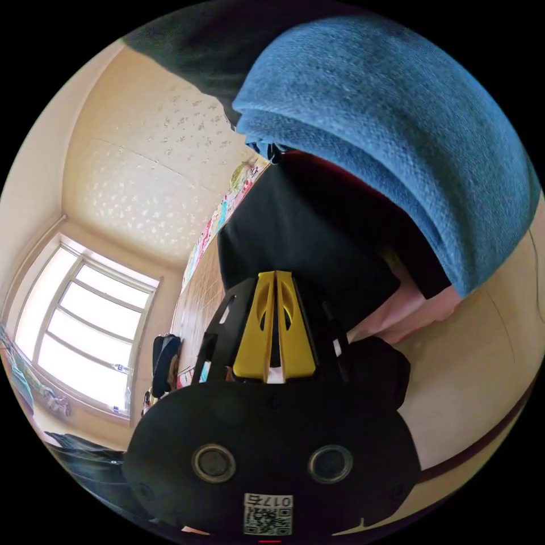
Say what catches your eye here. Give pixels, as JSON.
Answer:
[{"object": "black pants", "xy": [306, 238]}, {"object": "big blue cloth", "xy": [397, 142]}]

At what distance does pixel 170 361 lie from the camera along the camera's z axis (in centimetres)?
66.0

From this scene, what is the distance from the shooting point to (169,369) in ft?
2.085
